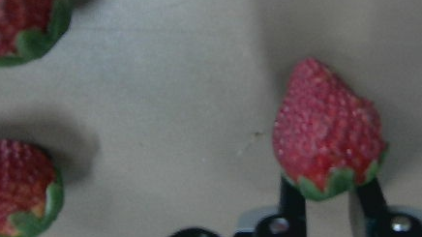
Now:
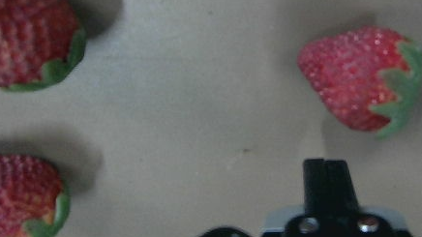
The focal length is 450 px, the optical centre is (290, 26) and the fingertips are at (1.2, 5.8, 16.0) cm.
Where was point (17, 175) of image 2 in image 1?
[2, 163]
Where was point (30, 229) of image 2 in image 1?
[17, 223]
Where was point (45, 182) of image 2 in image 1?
[33, 170]
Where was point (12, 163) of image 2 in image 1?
out of view
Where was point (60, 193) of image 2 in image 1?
[51, 182]
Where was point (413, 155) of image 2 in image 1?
out of view
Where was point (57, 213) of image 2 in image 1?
[48, 204]
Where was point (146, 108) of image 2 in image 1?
[145, 87]
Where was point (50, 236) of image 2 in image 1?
[42, 229]
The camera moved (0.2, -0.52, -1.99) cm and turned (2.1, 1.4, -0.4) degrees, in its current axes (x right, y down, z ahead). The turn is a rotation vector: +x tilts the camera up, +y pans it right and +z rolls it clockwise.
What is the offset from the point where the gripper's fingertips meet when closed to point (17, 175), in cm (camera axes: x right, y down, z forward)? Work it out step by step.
Match in image 1: (2, 163)
Lens distortion: small
With the camera's turn undone = (2, 163) rotated by (-2.1, -1.4, 0.4) degrees = (-18, 182)
Shift in x = -18 − 17 = -35 px
Pixels from centre = -18 − 290 = -308 px
Depth = (focal length × move right − pixels from centre × move ahead) / shift = (450 × 0.2 − (-308) × (-1.99)) / (-35) = (90 − 612.92) / (-35) = -522.92 / (-35) = 14.9 cm
Right of the camera = (x − centre x) × depth / focal length = (17 − 290) × 14.9 / 450 = -9.0 cm
Down from the camera = (y − centre y) × depth / focal length = (175 − 26) × 14.9 / 450 = 4.9 cm
From the fingertips = (right, down, depth) − fingertips = (-9.0, 4.9, 14.9) − (1.2, 5.8, 16.0) = (-10.2, -0.9, -1.1) cm
Between the fingers? no
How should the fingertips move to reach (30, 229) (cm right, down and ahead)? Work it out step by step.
Match in image 1: (17, 223)
Lens distortion: small
With the camera's turn undone = (17, 223) rotated by (-2.1, -1.4, 0.4) degrees = (-5, 244)
Shift in x = -5 − 30 = -35 px
Pixels from centre = -5 − 290 = -295 px
Depth = (focal length × move right − pixels from centre × move ahead) / shift = (450 × 0.2 − (-295) × (-1.99)) / (-35) = (90 − 587.05) / (-35) = -497.05 / (-35) = 14.2 cm
Right of the camera = (x − centre x) × depth / focal length = (30 − 290) × 14.2 / 450 = -8.2 cm
Down from the camera = (y − centre y) × depth / focal length = (229 − 26) × 14.2 / 450 = 6.4 cm
From the fingertips = (right, down, depth) − fingertips = (-8.2, 6.4, 14.2) − (1.2, 5.8, 16.0) = (-9.4, 0.6, -1.8) cm
Between the fingers? no
